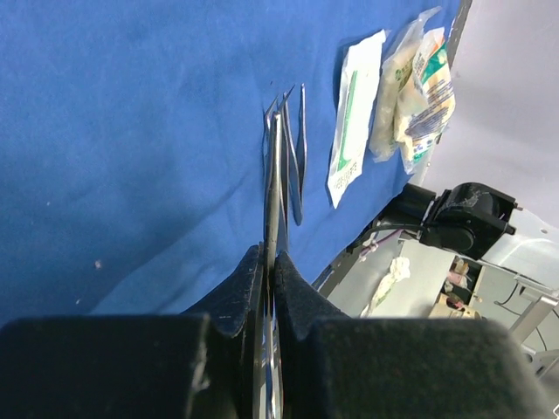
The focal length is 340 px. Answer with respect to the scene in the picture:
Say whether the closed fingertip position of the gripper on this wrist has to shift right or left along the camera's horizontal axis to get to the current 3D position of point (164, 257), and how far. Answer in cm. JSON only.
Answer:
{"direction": "left", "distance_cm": 4.6}

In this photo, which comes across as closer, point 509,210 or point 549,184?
point 509,210

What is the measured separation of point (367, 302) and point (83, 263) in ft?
2.490

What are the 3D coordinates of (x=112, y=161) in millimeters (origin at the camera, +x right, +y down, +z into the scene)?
(-53, -16, 112)

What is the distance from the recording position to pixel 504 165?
649 millimetres

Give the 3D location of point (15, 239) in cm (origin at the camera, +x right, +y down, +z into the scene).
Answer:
(-7.3, 0.8, 9.6)

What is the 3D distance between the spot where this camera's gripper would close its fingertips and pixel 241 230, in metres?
0.051

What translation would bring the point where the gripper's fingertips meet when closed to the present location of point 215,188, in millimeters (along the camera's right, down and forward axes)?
(-25, -30, 13)

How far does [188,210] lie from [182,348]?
0.408 feet

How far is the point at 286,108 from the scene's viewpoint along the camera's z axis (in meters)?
0.181

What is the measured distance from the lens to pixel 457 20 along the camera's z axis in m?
0.461

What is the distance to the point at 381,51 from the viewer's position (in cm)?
24.9

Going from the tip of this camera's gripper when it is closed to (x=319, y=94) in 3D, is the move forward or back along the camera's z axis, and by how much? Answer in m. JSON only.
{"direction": "forward", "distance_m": 0.060}

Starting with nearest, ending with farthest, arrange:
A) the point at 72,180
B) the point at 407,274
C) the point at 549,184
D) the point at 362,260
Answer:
the point at 72,180
the point at 362,260
the point at 549,184
the point at 407,274

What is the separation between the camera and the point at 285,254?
0.131 m

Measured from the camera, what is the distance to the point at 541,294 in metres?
0.702

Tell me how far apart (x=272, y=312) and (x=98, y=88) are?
9.2 cm

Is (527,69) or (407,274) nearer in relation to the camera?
(527,69)

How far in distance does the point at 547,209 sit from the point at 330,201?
0.594 meters

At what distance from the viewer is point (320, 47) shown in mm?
188

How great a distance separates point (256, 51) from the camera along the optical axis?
0.485 ft

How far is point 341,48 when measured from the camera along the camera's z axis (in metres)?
0.209

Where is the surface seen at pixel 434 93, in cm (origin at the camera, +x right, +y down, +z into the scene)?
(14.4, -10.5, 30.2)

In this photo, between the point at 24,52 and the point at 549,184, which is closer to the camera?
the point at 24,52

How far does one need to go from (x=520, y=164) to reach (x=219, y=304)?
73.3cm

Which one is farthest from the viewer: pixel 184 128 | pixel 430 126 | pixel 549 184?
pixel 549 184
